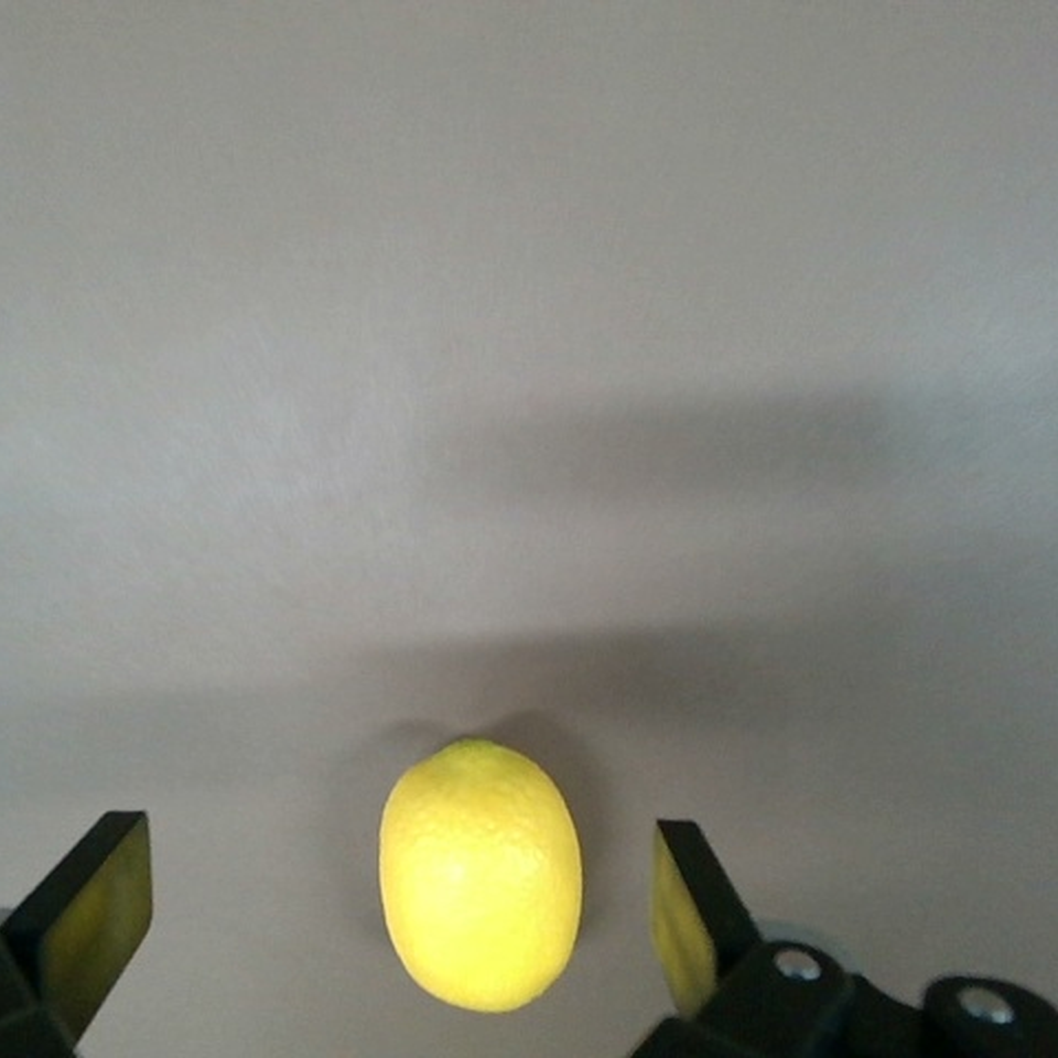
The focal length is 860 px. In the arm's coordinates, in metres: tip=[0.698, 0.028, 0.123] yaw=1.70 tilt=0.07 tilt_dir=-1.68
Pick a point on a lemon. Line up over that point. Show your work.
Lemon: pixel (481, 858)
Where the gripper would land: (450, 702)
Gap right in the picture ≈ 0.011 m
Gap up in the picture ≈ -0.029 m
Picture right, in the arm's axes = (cos(yaw), sin(yaw)) = (cos(1.70), sin(1.70)) = (-0.129, 0.992)
Picture up, in the arm's axes = (-sin(yaw), cos(yaw)) = (-0.992, -0.129)
Move = gap right * picture right + gap up * picture up = 0.011 * (-0.129, 0.992) + (-0.029) * (-0.992, -0.129) = (0.027, 0.015) m
Target = tip + move = (0.698, 0.028) + (0.027, 0.015) = (0.725, 0.043) m
Distance to move = sqrt(0.027^2 + 0.015^2) = 0.031 m
Lined up to begin with (within 0.02 m)? 0.031 >= 0.02, so no
